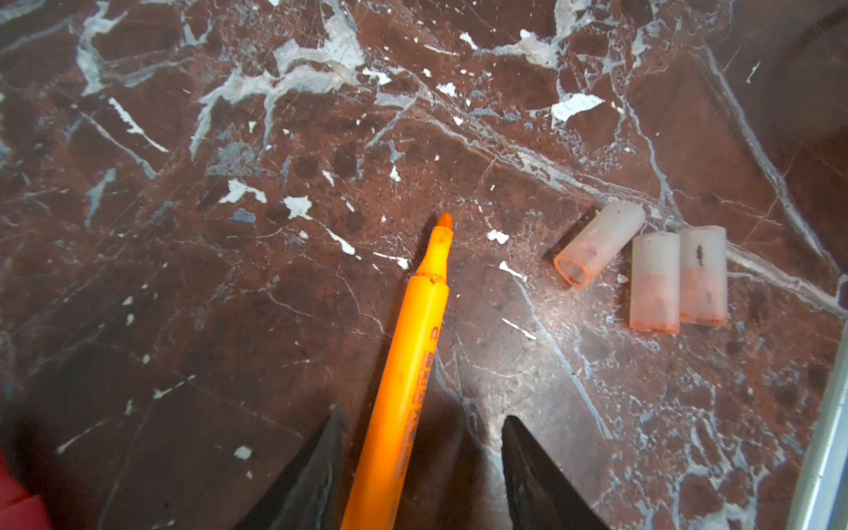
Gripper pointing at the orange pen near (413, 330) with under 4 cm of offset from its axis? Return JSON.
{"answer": true}
